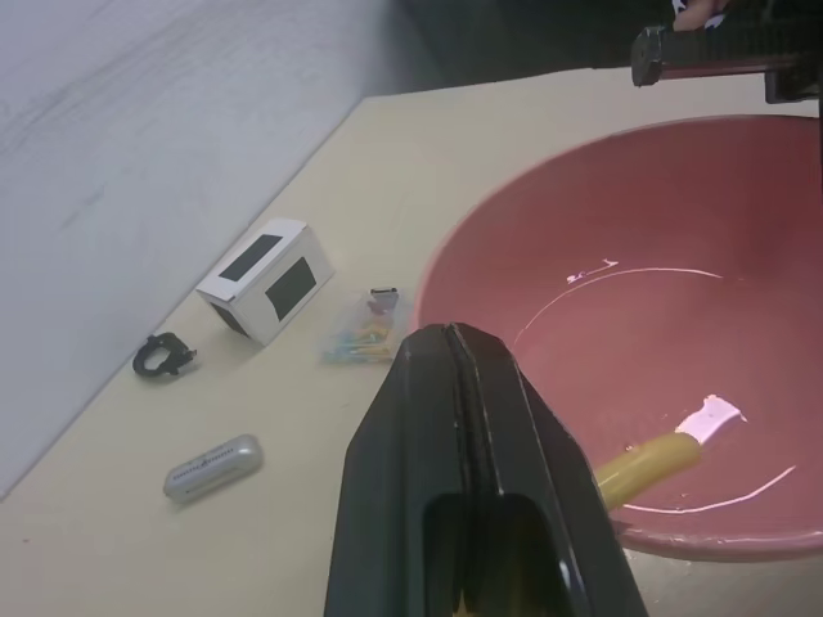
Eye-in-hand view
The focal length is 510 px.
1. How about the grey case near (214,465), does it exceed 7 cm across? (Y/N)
N
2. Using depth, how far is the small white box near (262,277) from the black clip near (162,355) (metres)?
0.163
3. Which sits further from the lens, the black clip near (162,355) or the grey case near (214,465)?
black clip
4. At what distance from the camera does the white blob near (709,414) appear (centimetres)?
15.6
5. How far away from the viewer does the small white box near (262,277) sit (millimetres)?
471
